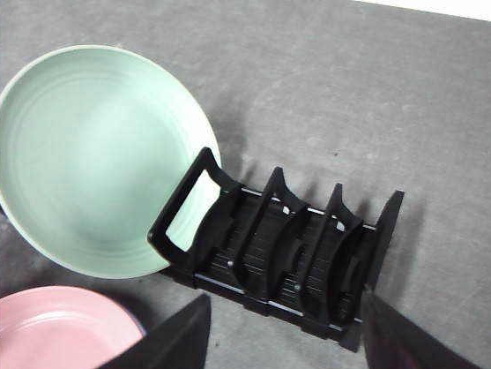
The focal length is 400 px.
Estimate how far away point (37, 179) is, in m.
0.313
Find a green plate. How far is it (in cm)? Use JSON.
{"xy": [101, 131], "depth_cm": 35.5}
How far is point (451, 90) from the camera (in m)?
0.488
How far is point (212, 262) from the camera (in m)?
0.381
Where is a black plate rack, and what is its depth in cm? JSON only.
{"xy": [256, 269], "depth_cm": 36.6}
